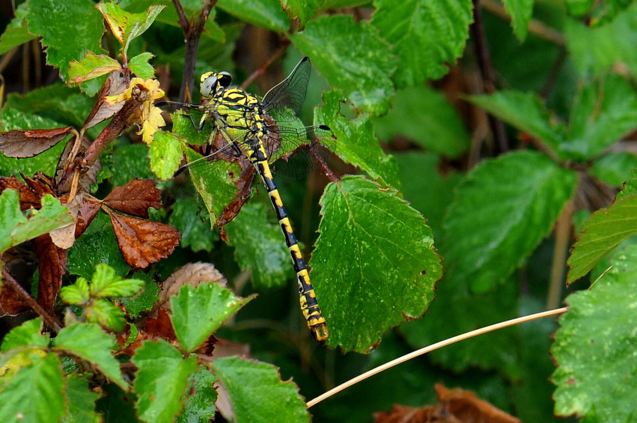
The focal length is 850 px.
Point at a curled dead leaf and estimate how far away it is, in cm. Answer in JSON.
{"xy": [143, 240], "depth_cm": 15.1}
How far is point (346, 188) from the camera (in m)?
0.162
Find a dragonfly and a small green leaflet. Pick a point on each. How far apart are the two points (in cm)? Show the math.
Dragonfly: pixel (262, 148), depth ≈ 17.5 cm
Small green leaflet: pixel (371, 262), depth ≈ 15.8 cm
Difference in the image plane ≈ 3.1 cm
Depth difference = 17.5 - 15.8 = 1.7 cm
Distance = √(difference in the image plane² + depth difference²) = √(3.1² + 1.7²) = 3.5 cm
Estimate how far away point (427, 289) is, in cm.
15.6
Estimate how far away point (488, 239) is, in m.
0.217
